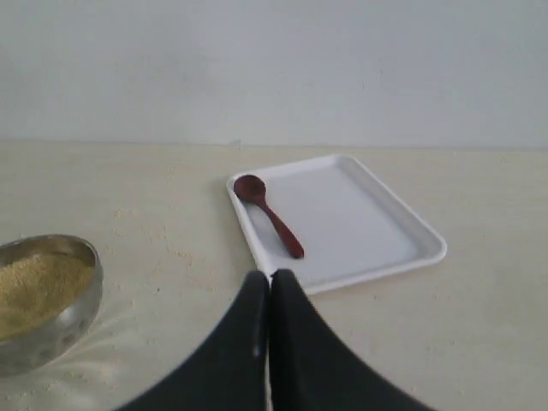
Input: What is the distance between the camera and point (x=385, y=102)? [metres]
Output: That's 0.638 metres.
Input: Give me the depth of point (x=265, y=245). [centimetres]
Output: Close to 47.6 centimetres.
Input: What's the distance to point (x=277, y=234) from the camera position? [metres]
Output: About 0.493 metres from the camera.
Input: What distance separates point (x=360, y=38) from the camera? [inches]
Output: That's 23.3 inches.
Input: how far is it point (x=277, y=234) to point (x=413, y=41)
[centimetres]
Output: About 32.8 centimetres apart.
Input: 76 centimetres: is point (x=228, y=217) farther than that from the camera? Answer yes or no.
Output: no
